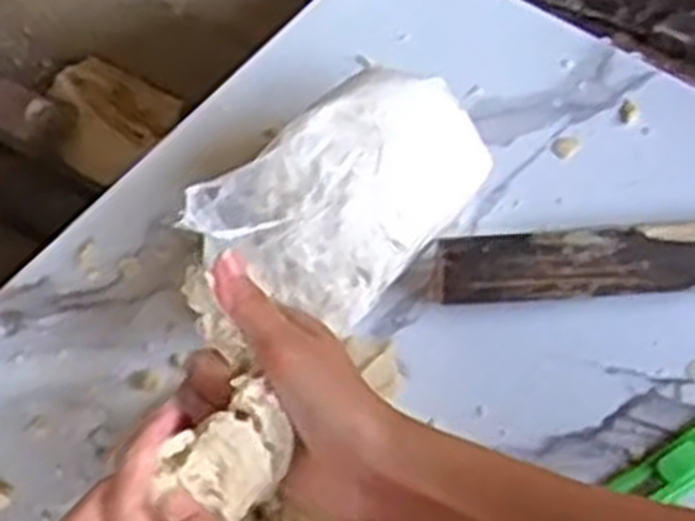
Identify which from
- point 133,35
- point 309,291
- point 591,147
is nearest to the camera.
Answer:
point 309,291

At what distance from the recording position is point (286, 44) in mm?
700

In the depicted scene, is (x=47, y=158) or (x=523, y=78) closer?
(x=523, y=78)

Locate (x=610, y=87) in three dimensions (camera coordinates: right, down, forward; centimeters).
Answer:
(15.5, -10.3, 66.7)

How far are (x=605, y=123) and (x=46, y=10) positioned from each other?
700 mm

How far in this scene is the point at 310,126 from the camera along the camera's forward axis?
0.572 m

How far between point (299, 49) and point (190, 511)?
344mm

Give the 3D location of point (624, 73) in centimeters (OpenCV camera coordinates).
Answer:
(16.4, -11.1, 67.1)

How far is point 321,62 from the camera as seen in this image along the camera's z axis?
69.5 cm

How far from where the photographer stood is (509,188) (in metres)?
0.633

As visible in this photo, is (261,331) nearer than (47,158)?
Yes

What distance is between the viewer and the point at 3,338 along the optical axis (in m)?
0.608

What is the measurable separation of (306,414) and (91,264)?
213mm

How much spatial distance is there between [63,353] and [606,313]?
0.925 feet

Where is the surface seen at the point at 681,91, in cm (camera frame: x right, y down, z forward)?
(19.7, -10.0, 66.3)

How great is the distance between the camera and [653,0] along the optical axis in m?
0.701

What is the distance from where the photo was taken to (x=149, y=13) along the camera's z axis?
1064 millimetres

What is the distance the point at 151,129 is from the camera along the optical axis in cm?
112.3

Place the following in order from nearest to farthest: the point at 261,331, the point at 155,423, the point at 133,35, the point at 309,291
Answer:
the point at 155,423 < the point at 261,331 < the point at 309,291 < the point at 133,35

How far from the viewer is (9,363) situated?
0.599m

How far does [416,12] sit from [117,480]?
393 mm

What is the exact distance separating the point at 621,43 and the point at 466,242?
194 mm

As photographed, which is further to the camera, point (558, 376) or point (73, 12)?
point (73, 12)
